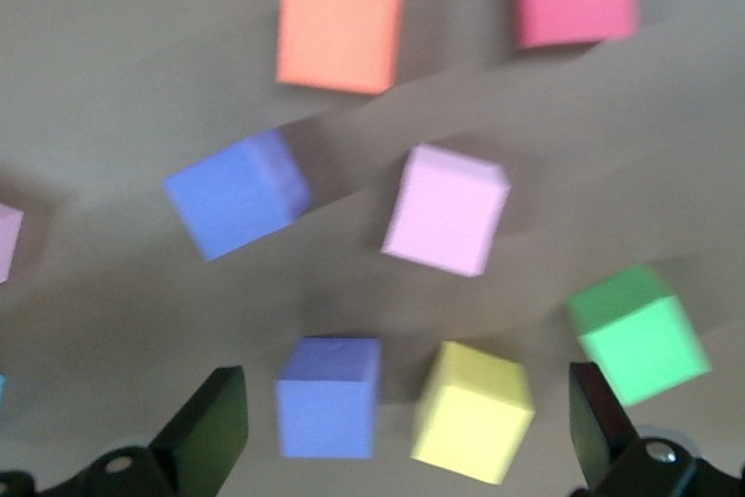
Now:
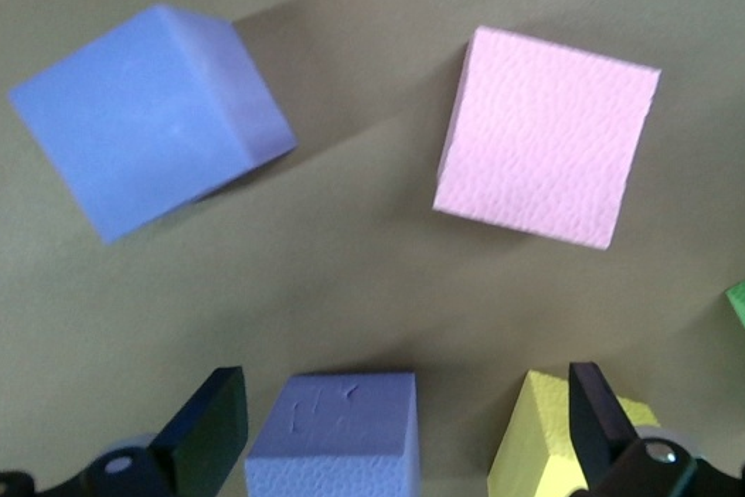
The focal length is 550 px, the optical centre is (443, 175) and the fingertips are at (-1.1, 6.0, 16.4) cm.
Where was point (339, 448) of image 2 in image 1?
[331, 379]
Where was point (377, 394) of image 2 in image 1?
[354, 350]
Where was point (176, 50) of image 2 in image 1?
[252, 162]
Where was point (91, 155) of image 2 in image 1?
[204, 214]
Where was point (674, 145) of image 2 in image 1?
[535, 211]
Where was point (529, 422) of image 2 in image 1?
[440, 369]
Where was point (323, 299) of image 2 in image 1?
[325, 292]
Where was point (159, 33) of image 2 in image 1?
[244, 154]
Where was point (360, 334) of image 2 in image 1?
[346, 314]
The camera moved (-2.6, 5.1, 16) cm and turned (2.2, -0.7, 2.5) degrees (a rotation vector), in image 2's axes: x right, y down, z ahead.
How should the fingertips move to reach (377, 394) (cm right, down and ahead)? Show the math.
In image 1: (354, 350)
Lens distortion: small
With the camera's turn undone = (354, 350) rotated by (-2.2, 0.7, -2.5) degrees = (368, 377)
Shift in y = 377 − 394 = -17 px
Pixels from centre = 377 − 175 = 202 px
Depth = (focal length × move down − pixels from centre × move ahead) ÷ shift = (550 × 5.1 − 202 × 16) ÷ (-17) = (2805 − 3232) ÷ (-17) = -427 ÷ (-17) = 25.1 cm
Right of the camera = (x − centre x) × depth ÷ focal length = (377 − 443) × 25.1 ÷ 550 = -3.0 cm
Down from the camera = (y − centre y) × depth ÷ focal length = (394 − 175) × 25.1 ÷ 550 = 10.0 cm
From the fingertips = (right, down, depth) − fingertips = (-3.0, 10.0, 25.1) − (-1.1, 6.0, 16.4) = (-1.9, 4.0, 8.7) cm
Between the fingers? no
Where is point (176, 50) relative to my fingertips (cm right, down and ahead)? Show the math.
In image 1: (252, 162)
Lens distortion: small
With the camera's turn undone = (252, 162) rotated by (-2.2, 0.7, -2.5) degrees = (260, 191)
Shift in y = 191 − 50 = 141 px
Pixels from centre = 191 − 175 = 16 px
Depth = (focal length × move down − pixels from centre × move ahead) ÷ shift = (550 × 5.1 − 16 × 16) ÷ 141 = (2805 − 256) ÷ 141 = 2549 ÷ 141 = 18.1 cm
Right of the camera = (x − centre x) × depth ÷ focal length = (176 − 443) × 18.1 ÷ 550 = -8.8 cm
Down from the camera = (y − centre y) × depth ÷ focal length = (50 − 175) × 18.1 ÷ 550 = -4.1 cm
From the fingertips = (right, down, depth) − fingertips = (-8.8, -4.1, 18.1) − (-1.1, 6.0, 16.4) = (-7.7, -10.1, 1.7) cm
Between the fingers? no
